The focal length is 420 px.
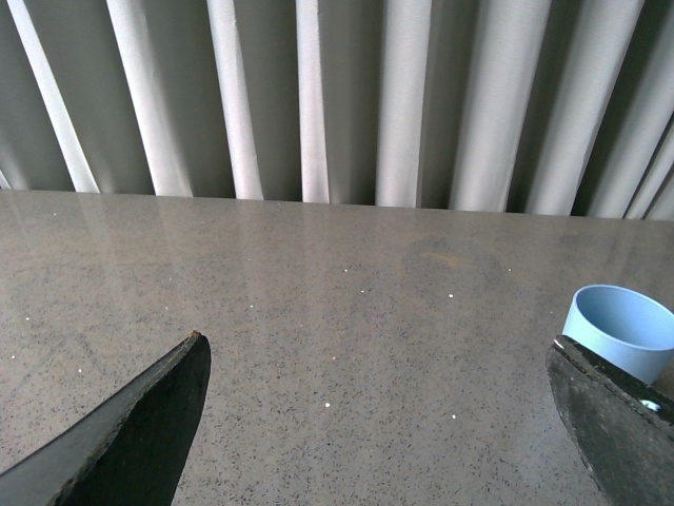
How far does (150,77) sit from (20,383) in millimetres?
453

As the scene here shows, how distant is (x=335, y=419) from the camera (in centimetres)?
36.4

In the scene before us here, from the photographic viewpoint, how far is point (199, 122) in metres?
0.695

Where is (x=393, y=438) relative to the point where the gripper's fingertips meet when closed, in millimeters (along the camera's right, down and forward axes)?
(38, 128, 246)

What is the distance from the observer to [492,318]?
1.590ft

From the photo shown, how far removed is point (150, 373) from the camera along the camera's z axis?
82mm

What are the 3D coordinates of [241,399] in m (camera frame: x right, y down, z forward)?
(-0.087, 0.128, 0.381)

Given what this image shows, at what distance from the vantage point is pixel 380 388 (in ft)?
1.294

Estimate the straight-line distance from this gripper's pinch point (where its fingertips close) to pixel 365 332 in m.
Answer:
0.365

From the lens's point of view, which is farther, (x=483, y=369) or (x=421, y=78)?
(x=421, y=78)

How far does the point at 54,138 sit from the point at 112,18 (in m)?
0.275

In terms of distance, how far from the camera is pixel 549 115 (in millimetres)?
643

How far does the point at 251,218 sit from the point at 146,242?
6.56 inches

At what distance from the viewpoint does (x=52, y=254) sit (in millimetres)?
598

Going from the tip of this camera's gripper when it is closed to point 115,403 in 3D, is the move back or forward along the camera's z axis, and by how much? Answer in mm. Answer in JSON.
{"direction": "back", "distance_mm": 28}

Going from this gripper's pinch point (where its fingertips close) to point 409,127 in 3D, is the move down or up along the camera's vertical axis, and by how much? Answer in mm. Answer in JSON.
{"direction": "up", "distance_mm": 223}

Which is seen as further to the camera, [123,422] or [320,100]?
[320,100]

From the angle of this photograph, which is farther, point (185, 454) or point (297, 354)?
point (297, 354)

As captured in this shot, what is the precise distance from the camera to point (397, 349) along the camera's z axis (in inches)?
17.29

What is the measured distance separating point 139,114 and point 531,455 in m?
0.701

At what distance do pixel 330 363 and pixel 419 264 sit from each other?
0.228 m

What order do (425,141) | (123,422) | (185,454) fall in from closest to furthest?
(123,422), (185,454), (425,141)

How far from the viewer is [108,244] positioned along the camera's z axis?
624 mm

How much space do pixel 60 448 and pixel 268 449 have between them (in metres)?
0.302

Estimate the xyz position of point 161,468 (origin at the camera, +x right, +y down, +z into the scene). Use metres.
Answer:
(-0.033, 0.040, 0.079)

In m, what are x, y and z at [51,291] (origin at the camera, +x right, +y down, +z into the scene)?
(-0.357, 0.041, 0.520)

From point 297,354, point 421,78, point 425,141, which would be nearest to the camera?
point 297,354
